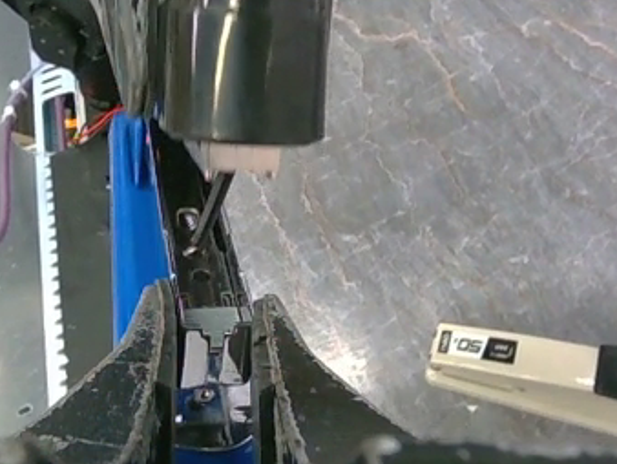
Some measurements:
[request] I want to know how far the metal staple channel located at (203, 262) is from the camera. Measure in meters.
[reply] The camera is 0.149 m from the metal staple channel located at (203, 262).
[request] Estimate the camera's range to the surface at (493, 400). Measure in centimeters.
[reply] Maybe 41.5 cm.
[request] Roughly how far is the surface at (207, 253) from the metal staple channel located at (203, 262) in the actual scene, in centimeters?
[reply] Best guess: 0.2 cm.
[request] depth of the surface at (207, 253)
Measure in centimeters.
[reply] Maybe 15.0 cm.
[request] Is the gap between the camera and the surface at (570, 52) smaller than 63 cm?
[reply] Yes.
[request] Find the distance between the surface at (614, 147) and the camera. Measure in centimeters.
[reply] Looks like 46.8 cm.
